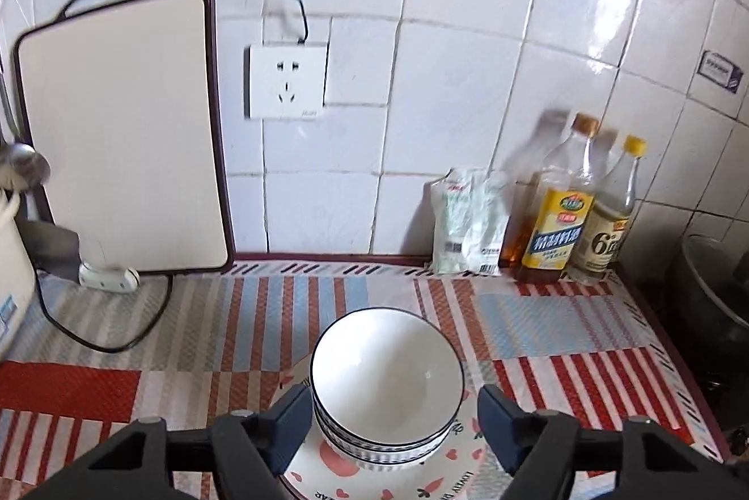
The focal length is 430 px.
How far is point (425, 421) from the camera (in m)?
0.305
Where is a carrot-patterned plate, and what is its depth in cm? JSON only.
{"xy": [321, 475], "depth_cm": 34.1}
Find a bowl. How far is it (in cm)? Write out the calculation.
Location: (386, 378)
Opposite edges: (310, 369), (463, 387)
Apparent size = √((463 − 310)² + (387 − 369)²) = 154 px
Actual size ≈ 11.6 cm
Depth = focal length × actual size / apparent size = 430 × 11.6 / 154 = 32.4 cm
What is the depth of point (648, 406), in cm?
46.8
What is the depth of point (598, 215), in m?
0.556
